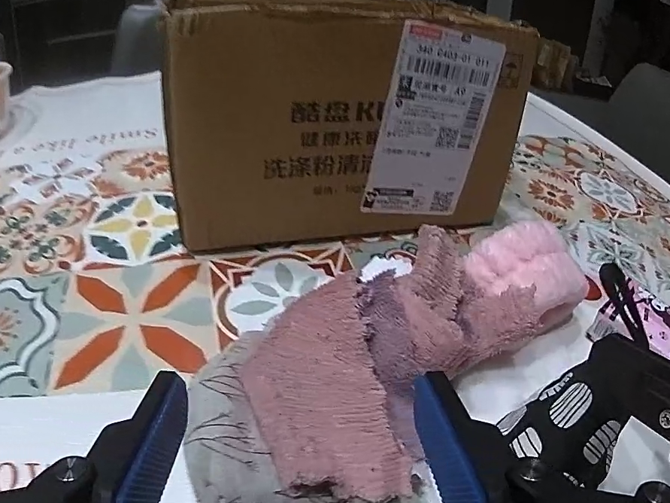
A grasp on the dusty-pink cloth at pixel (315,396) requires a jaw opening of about 5 cm.
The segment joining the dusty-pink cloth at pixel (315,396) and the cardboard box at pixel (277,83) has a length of 16 cm.
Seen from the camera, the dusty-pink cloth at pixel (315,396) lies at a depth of 18 cm.
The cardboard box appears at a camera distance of 24 cm.
